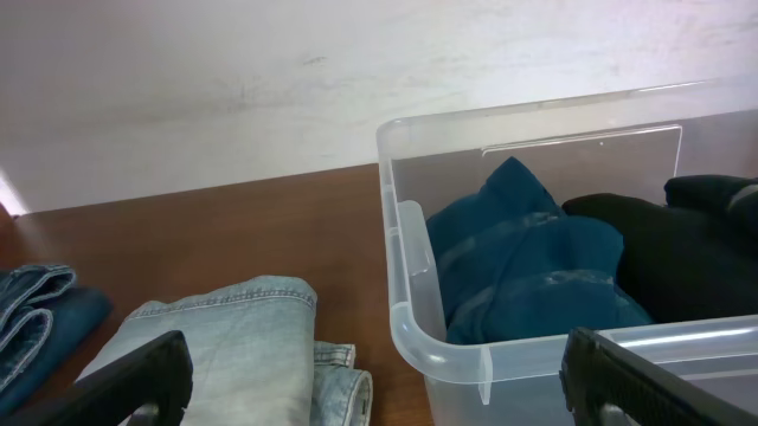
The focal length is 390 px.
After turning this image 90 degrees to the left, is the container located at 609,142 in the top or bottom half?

Top.

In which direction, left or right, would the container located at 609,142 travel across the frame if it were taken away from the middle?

Right.

